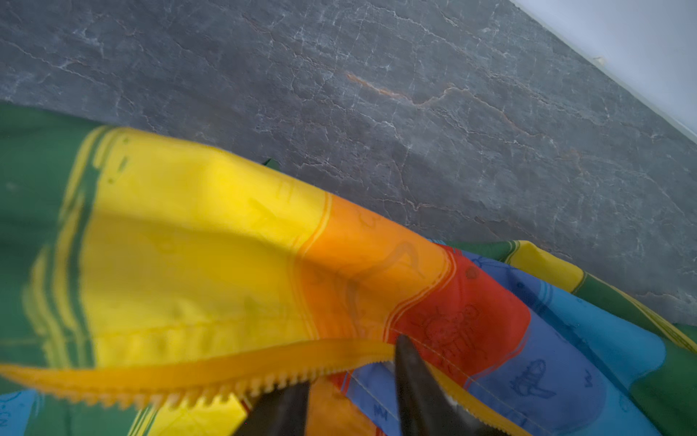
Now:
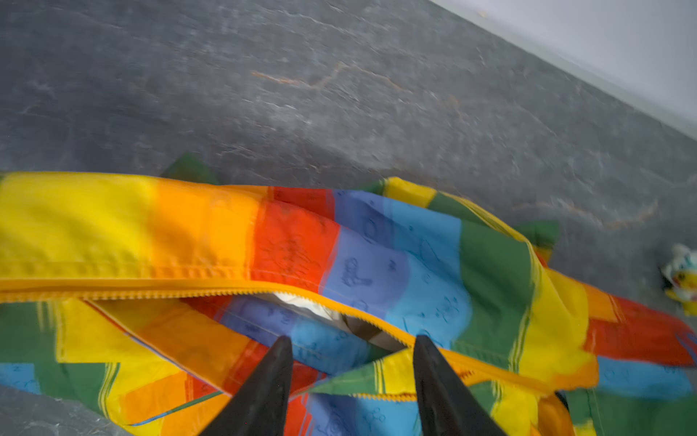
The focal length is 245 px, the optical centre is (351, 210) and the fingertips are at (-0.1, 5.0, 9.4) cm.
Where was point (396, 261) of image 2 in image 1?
[591, 373]
